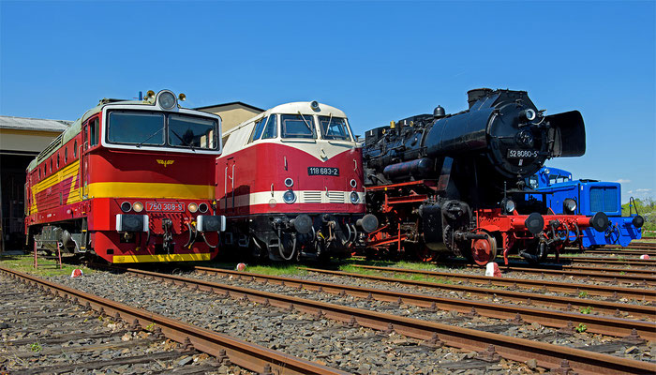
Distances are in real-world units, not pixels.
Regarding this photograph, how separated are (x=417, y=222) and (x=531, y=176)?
10.3 ft

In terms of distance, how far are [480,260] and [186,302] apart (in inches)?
252

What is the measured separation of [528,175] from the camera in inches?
482

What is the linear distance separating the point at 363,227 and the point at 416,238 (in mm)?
2114

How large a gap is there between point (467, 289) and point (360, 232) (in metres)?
4.28

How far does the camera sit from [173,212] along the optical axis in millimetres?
11266

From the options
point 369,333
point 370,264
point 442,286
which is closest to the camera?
point 369,333

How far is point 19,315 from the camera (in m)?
6.88

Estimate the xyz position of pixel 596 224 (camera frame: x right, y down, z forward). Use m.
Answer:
(5.35, 0.74, 11.09)

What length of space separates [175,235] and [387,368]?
7.85 metres

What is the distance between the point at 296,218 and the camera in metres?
10.8

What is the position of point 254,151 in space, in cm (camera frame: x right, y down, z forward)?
(-155, -76, 1173)

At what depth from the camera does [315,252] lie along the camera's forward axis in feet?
40.1

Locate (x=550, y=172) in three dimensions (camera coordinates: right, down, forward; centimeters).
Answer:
(702, -46, 1758)

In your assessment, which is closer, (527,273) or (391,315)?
(391,315)

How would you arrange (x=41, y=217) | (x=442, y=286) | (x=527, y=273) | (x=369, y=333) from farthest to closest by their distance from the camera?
(x=41, y=217) → (x=527, y=273) → (x=442, y=286) → (x=369, y=333)

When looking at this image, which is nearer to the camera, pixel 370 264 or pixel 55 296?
pixel 55 296

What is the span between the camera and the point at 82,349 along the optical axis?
4980 mm

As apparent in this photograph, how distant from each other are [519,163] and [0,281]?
10.9 metres

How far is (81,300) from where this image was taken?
7.55 m

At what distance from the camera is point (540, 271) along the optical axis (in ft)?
34.6

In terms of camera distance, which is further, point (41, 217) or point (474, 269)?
point (41, 217)

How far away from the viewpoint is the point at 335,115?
1220cm
